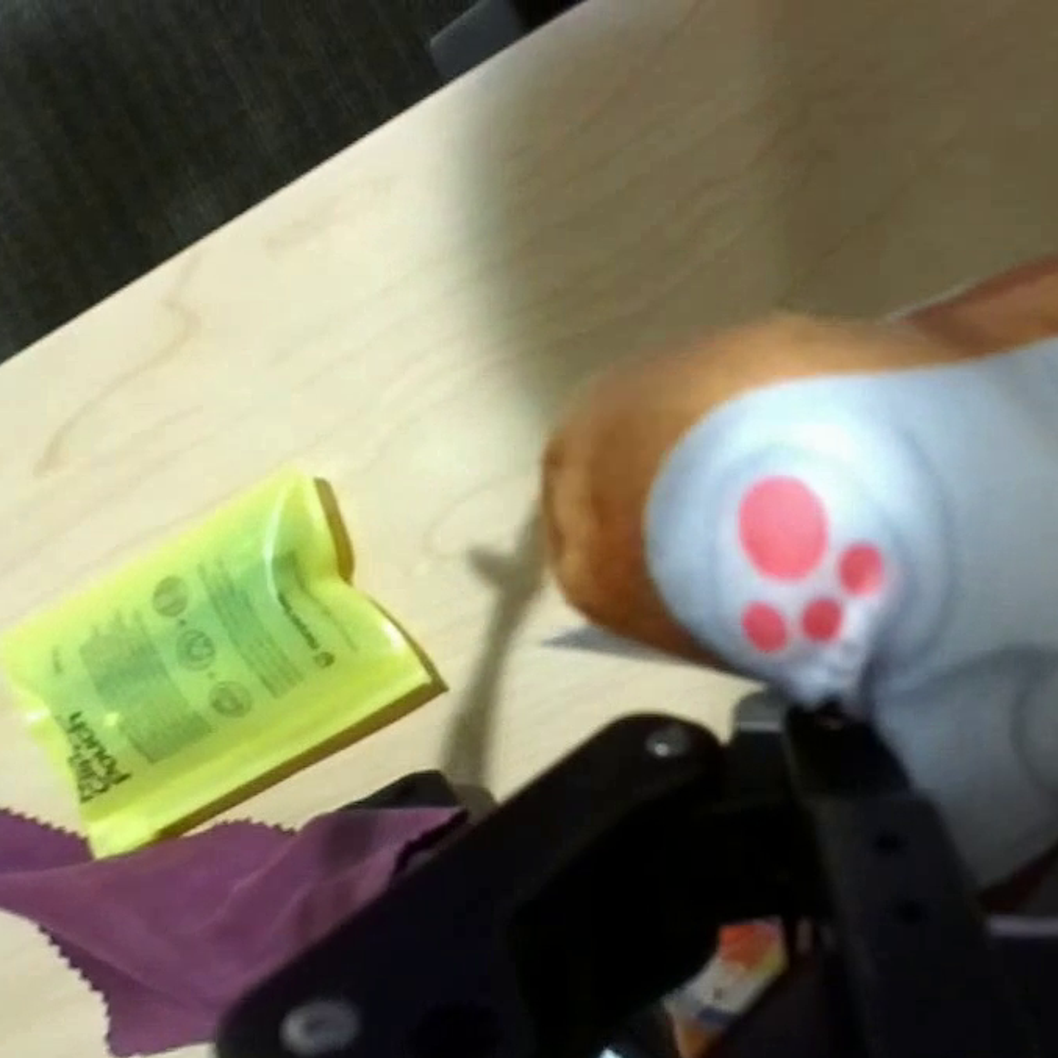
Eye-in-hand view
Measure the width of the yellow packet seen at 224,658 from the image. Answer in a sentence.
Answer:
It measures about 2.5 inches.
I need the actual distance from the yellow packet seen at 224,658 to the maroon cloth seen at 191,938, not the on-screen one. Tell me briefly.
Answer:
Straight line: 2.5 inches.
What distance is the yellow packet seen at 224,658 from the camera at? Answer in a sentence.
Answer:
The camera is 10.4 inches from the yellow packet seen at 224,658.
